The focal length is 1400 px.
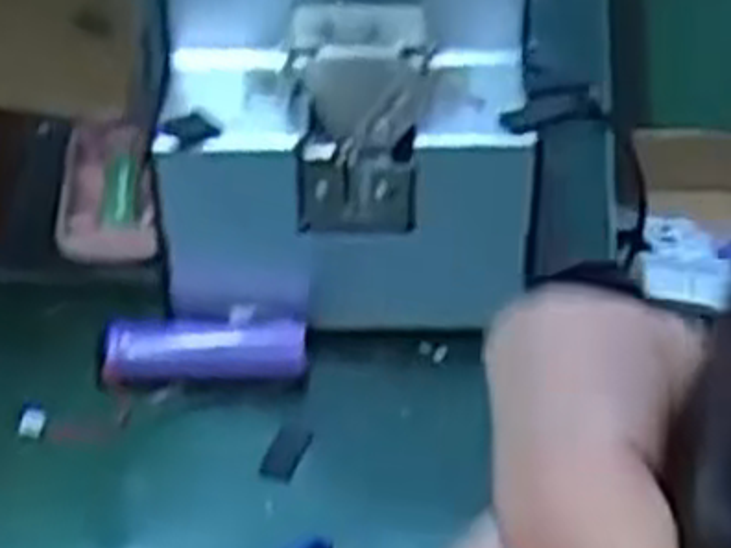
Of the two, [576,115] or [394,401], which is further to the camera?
[576,115]

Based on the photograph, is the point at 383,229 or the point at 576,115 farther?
the point at 576,115

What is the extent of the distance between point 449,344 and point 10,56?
177 mm

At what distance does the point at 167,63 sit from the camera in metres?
0.477

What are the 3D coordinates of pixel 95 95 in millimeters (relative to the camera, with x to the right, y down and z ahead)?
(-87, -58, 452)

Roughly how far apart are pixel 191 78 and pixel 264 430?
0.408ft

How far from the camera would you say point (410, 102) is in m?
0.444

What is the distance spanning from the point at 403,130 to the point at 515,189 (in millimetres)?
42

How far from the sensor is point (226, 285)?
1.564 ft

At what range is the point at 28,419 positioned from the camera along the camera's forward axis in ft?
1.477

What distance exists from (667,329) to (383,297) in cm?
31.7

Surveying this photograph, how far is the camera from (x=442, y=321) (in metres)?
0.489

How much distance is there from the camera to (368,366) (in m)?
0.489

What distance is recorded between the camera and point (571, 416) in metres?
0.149

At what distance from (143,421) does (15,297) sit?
8.1cm

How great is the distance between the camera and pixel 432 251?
472mm

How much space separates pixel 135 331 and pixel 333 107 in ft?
0.321

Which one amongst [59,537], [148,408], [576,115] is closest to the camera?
[59,537]

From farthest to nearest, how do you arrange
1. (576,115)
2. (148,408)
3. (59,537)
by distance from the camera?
1. (576,115)
2. (148,408)
3. (59,537)

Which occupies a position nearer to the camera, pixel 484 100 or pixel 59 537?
pixel 59 537

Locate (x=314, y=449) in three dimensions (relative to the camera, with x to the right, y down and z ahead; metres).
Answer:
(-0.016, 0.056, 0.451)

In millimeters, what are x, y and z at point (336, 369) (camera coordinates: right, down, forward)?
(-10, 33, 484)

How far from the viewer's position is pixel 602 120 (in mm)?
621
